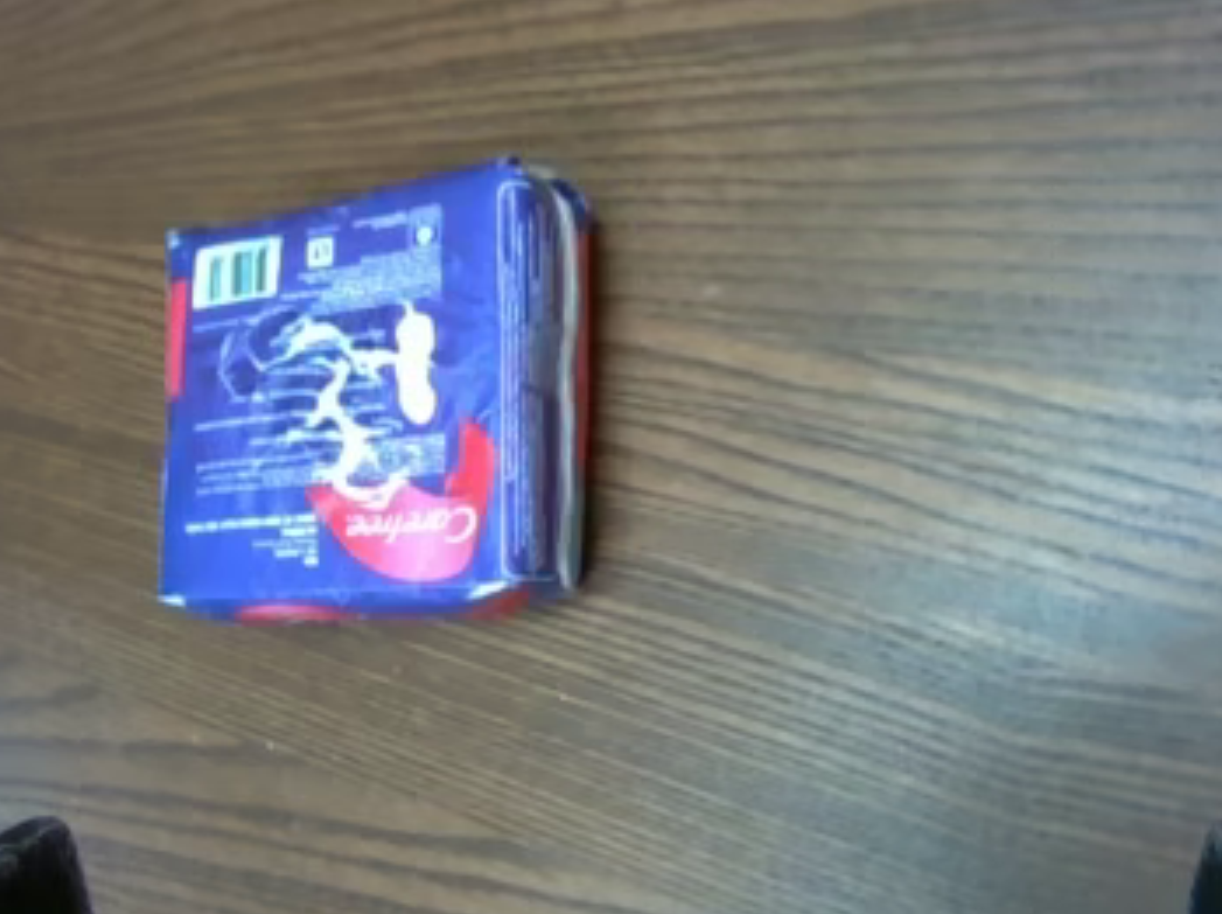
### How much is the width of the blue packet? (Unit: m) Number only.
0.127

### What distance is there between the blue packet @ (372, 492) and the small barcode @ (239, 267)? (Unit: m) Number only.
0.086

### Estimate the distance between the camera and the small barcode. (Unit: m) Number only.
0.337

